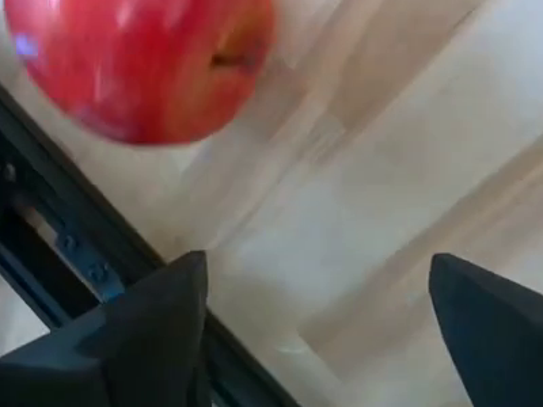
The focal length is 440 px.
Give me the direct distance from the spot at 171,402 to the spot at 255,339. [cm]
14.8
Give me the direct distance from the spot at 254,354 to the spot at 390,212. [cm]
10.7
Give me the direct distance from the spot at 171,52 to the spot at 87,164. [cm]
13.1
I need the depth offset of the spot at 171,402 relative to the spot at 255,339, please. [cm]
-14.4
